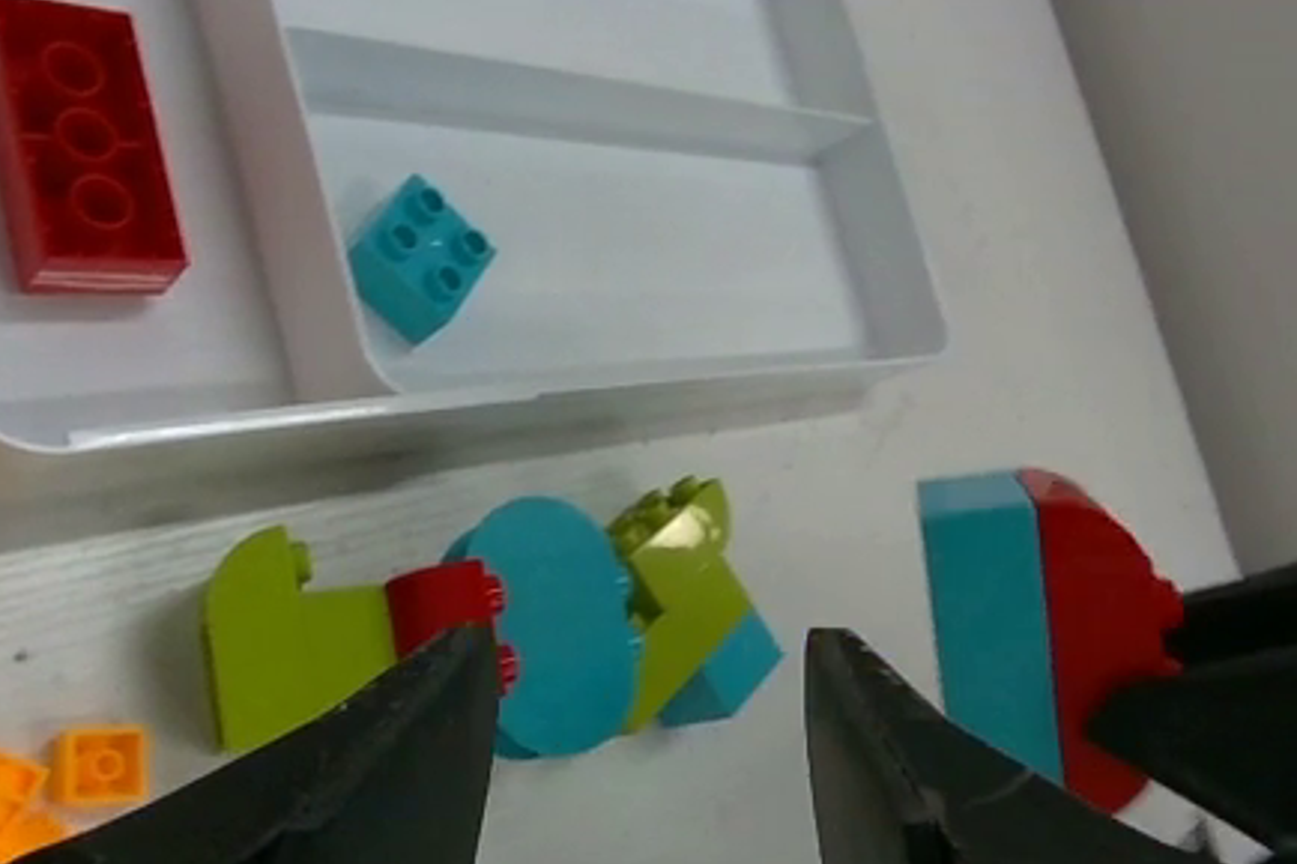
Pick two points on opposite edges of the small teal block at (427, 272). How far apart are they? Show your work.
True size ≈ 3.1 cm
Opposite edges: (371, 219), (460, 303)
Size in pixels = sqrt((460 - 371)^2 + (303 - 219)^2) = 122 px
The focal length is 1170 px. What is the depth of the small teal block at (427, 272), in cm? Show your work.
Distance = focal length * true size / size in pixels = 1170 * 3.1 / 122 = 29.7 cm
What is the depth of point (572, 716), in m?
0.279
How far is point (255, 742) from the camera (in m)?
0.247
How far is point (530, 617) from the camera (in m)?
0.278
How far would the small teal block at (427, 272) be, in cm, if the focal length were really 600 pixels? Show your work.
Distance = focal length * true size / size in pixels = 600 * 3.1 / 122 = 15.2 cm
